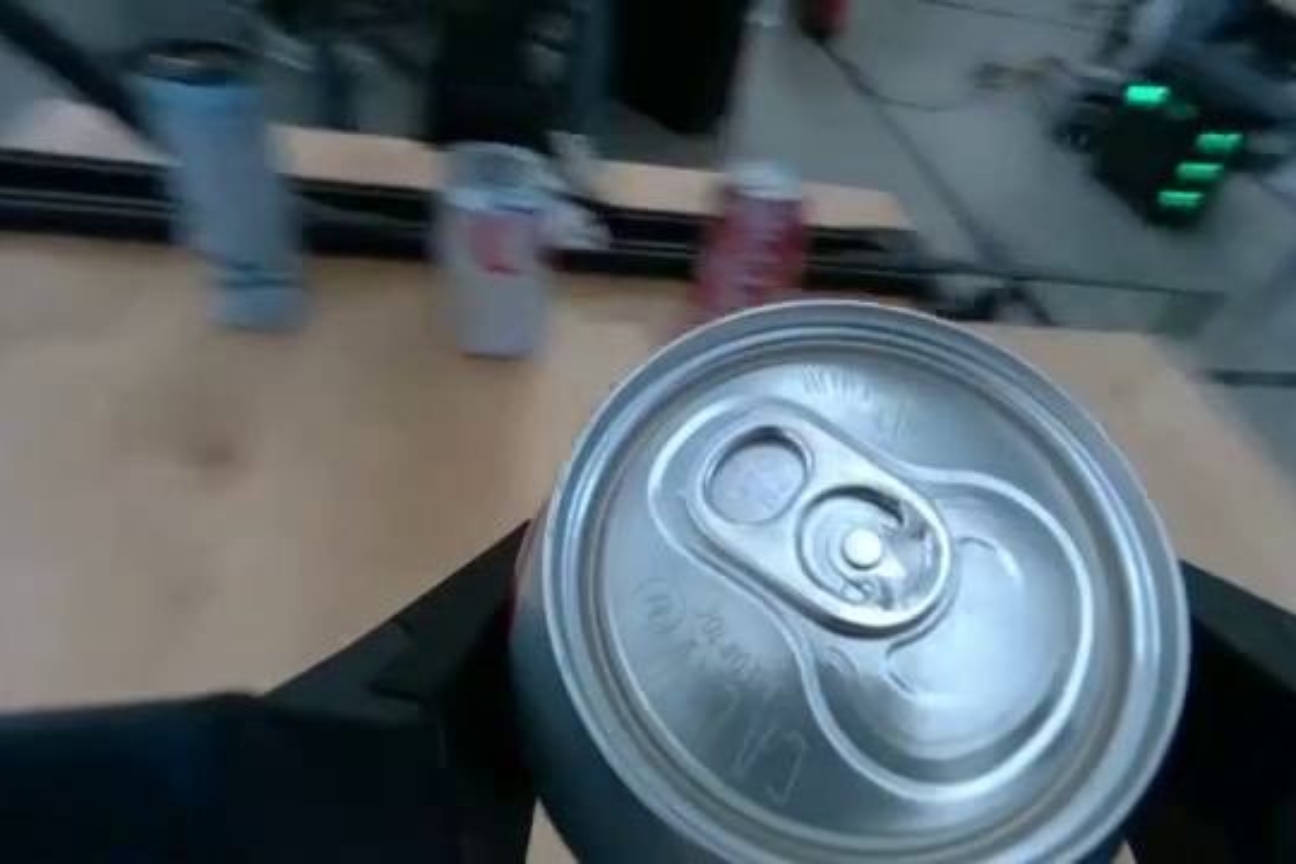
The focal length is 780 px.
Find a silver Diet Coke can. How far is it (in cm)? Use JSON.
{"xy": [493, 202], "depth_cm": 43.3}
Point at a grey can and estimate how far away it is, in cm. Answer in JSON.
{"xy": [193, 82], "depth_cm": 38.2}
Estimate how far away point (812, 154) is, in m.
2.955
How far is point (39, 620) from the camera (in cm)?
33.1
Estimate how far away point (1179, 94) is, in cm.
318.2
